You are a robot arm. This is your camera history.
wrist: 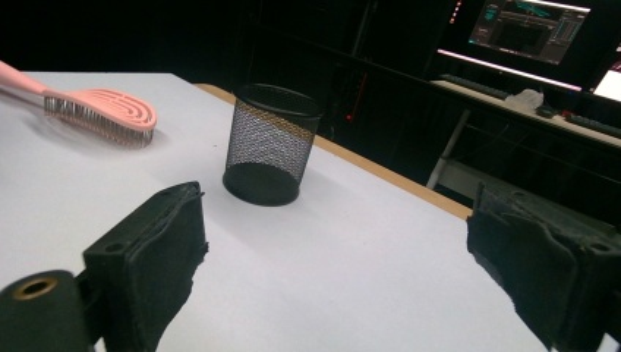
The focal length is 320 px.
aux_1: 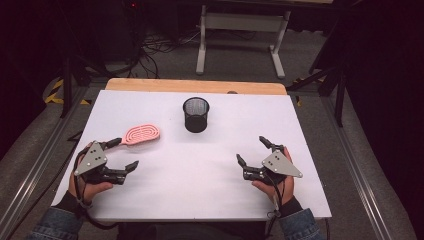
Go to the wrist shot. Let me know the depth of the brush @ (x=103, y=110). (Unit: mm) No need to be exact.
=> 326
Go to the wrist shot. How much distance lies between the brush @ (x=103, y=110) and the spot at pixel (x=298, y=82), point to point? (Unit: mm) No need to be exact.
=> 1304
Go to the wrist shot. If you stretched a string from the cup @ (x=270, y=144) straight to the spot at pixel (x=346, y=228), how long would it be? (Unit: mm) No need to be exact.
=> 111
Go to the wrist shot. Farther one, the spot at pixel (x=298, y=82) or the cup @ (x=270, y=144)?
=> spot at pixel (x=298, y=82)
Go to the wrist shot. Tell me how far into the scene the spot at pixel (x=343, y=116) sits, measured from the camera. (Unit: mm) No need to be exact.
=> 2114
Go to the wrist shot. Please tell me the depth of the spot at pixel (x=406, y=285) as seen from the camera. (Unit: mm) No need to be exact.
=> 262
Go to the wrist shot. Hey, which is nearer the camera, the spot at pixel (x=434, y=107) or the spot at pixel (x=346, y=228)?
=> spot at pixel (x=346, y=228)
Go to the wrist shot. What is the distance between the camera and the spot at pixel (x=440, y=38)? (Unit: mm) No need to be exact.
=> 1470
